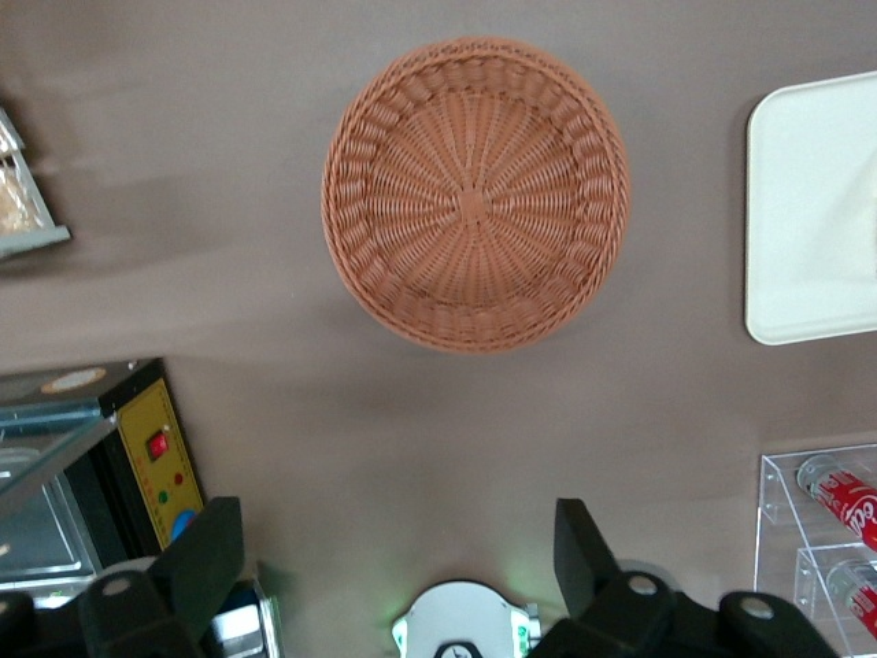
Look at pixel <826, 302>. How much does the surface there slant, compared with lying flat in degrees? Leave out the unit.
0
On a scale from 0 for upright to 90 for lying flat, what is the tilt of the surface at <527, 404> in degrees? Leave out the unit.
90
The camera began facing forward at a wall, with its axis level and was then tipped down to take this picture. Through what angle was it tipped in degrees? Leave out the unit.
72
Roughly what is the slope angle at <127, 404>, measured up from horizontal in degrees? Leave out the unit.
87
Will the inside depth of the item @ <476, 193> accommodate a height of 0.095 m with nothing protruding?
no
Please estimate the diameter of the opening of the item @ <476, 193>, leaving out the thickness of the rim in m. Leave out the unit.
0.273
